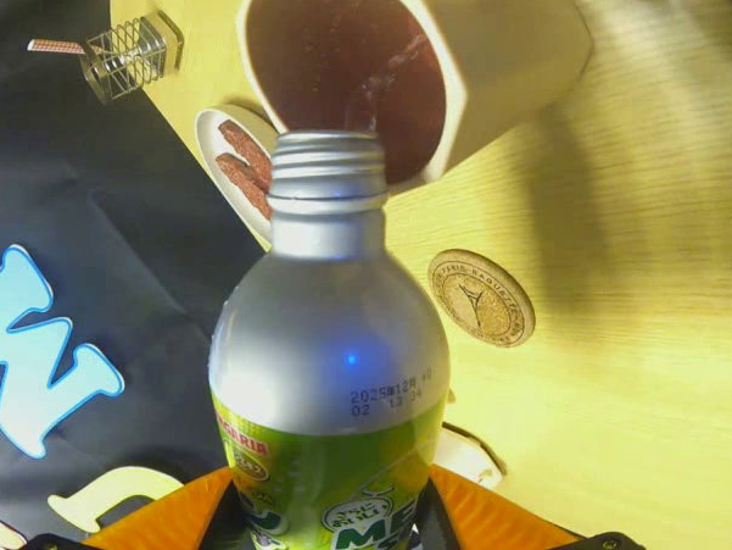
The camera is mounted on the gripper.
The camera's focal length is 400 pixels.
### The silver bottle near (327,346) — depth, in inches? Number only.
3.1

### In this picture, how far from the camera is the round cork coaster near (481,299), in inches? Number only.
11.3

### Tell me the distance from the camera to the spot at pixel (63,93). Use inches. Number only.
20.0

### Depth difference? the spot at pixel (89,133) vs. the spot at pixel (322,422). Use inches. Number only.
18.1

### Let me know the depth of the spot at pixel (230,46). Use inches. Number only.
11.5

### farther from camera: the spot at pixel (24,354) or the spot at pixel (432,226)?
spot at pixel (24,354)

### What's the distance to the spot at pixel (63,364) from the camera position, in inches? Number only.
19.8

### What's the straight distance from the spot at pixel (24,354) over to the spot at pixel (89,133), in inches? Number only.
17.8

